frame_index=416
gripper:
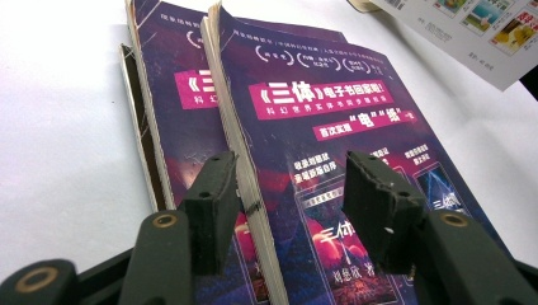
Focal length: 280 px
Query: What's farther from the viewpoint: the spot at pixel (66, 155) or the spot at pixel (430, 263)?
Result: spot at pixel (66, 155)
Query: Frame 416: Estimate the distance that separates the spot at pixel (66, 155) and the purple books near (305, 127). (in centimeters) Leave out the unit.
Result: 12.5
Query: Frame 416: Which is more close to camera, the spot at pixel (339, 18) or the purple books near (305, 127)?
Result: purple books near (305, 127)
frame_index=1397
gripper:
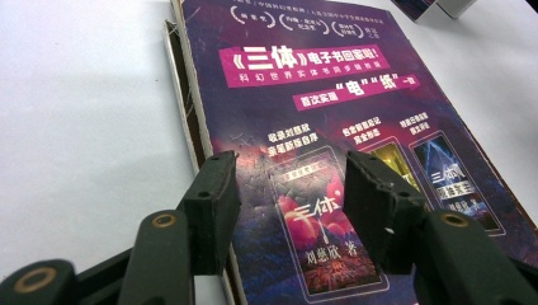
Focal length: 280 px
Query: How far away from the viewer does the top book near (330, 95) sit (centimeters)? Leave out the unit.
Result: 16.6
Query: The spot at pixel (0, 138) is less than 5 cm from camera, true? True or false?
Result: false
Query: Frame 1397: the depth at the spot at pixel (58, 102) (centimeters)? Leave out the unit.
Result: 12.1
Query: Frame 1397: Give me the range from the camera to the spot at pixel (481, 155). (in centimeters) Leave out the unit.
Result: 19.1
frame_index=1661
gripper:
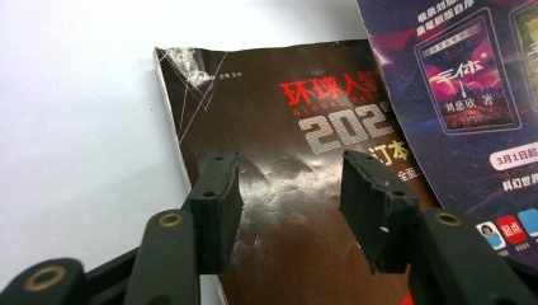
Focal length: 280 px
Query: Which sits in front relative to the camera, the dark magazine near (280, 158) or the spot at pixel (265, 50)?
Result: dark magazine near (280, 158)
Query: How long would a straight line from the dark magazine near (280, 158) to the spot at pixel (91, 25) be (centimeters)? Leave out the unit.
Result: 13.9
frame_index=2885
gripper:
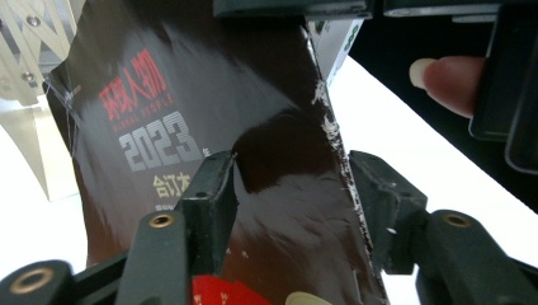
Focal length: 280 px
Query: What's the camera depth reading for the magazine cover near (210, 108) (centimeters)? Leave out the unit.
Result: 12.2
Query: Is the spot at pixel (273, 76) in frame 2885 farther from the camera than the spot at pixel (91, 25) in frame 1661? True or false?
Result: false
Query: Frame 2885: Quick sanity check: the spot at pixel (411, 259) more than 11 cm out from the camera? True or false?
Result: false
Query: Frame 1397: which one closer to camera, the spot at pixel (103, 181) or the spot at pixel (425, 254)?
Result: spot at pixel (425, 254)
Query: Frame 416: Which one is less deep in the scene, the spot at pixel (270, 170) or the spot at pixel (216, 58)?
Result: spot at pixel (270, 170)
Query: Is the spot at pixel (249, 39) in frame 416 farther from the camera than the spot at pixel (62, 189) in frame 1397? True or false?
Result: true
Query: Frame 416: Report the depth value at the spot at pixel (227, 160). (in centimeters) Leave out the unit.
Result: 9.3
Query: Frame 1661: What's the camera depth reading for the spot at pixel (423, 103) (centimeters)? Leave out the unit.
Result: 17.2
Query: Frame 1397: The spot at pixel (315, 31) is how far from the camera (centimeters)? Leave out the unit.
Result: 18.9
